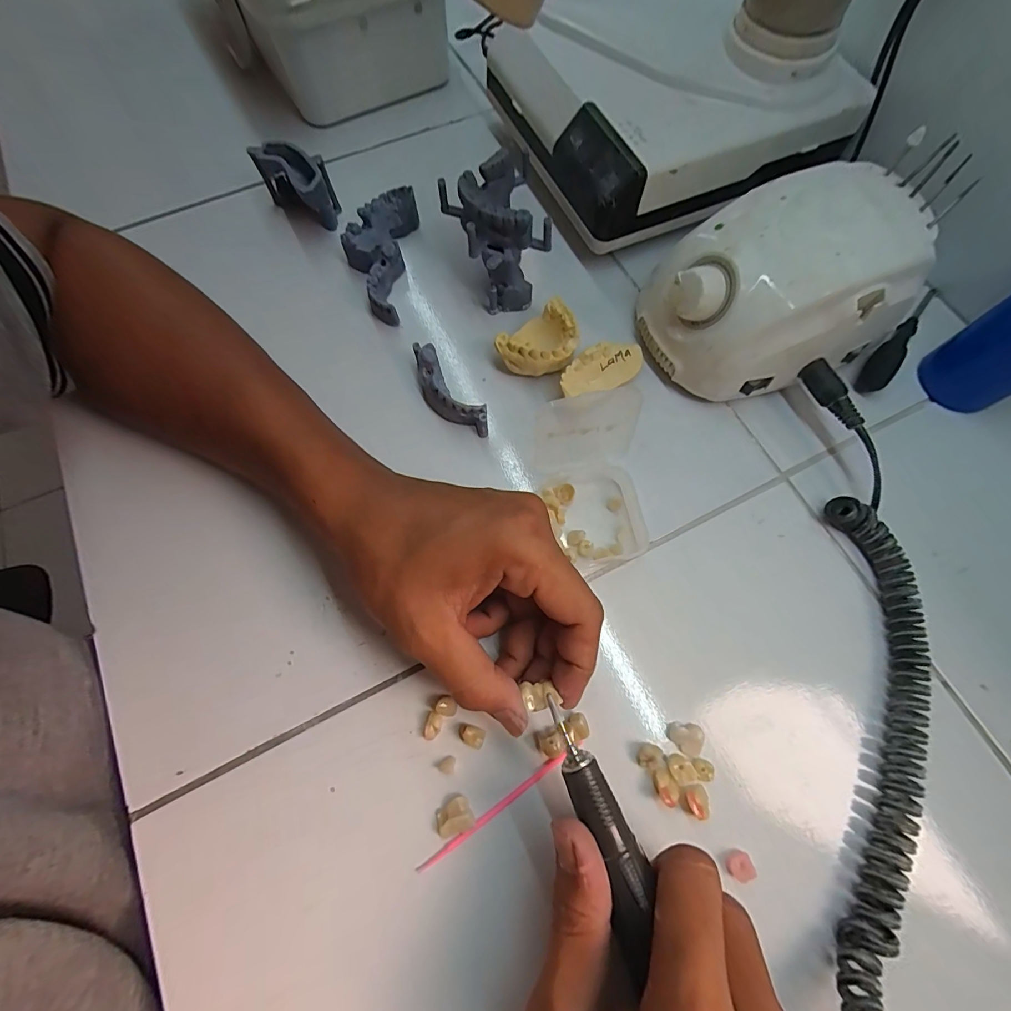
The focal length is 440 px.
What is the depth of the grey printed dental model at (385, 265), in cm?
31.9
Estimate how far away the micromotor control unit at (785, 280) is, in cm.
27.0
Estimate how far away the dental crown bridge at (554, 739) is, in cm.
22.4
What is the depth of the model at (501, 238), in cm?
29.7
